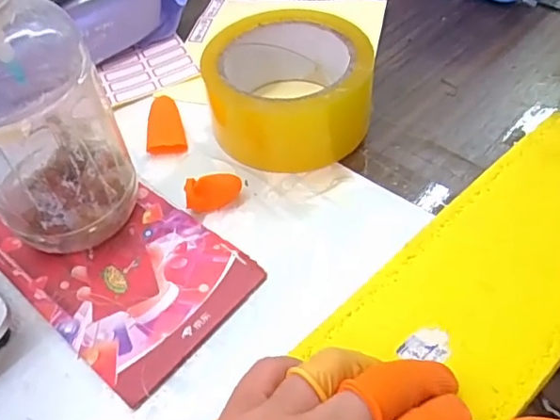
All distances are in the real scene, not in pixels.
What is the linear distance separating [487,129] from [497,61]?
74 millimetres

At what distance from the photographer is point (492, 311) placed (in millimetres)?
241

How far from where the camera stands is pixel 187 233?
0.306 metres

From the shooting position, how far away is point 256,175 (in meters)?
0.335

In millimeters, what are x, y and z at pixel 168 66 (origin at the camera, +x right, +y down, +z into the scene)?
(-84, -109, 407)

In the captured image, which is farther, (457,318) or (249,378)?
(457,318)

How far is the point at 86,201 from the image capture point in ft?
0.882

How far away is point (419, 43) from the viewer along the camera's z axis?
1.333 feet

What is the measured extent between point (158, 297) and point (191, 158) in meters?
0.104

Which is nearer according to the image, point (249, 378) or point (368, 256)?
point (249, 378)

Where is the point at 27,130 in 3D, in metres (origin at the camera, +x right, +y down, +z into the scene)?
(-0.104, -0.033, 0.221)

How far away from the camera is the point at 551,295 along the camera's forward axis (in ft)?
0.808

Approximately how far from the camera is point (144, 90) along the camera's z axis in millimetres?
390

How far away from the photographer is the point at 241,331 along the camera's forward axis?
10.62 inches

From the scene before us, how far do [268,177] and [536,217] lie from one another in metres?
0.149

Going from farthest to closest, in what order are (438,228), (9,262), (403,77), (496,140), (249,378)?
(403,77) → (496,140) → (9,262) → (438,228) → (249,378)

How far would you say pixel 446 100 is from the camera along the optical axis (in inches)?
14.43

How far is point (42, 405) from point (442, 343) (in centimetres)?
18.4

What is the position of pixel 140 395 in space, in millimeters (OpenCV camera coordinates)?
(-64, 85, 250)

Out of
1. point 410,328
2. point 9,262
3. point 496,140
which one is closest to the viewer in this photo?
point 410,328

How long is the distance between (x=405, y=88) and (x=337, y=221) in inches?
5.00

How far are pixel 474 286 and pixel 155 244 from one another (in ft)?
0.552

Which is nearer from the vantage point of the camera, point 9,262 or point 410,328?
point 410,328
